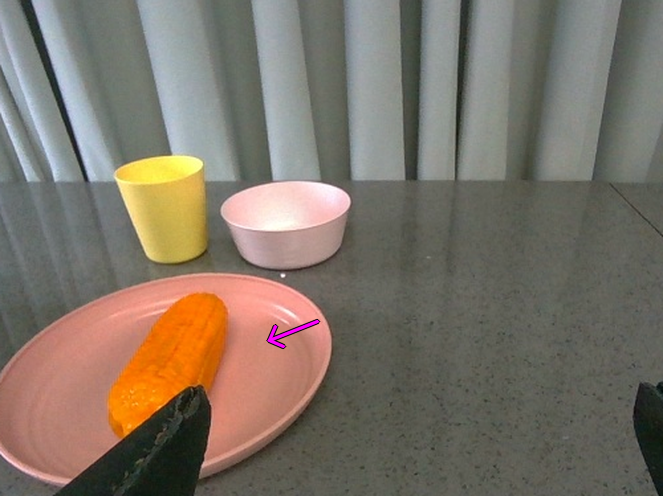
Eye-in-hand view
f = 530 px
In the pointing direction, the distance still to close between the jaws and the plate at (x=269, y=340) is 229 millimeters.
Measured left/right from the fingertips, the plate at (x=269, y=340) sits 76 millimeters left.
